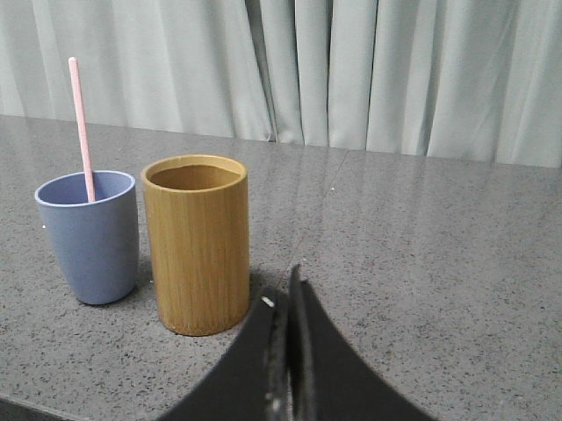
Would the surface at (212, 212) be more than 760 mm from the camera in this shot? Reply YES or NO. NO
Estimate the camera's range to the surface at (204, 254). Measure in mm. The camera is 325 mm from the surface at (204, 254).
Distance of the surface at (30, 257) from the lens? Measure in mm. Maybe 465 mm.
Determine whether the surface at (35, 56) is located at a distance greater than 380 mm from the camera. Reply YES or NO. YES
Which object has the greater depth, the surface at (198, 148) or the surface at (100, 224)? That's the surface at (198, 148).
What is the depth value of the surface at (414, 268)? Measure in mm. 447 mm.
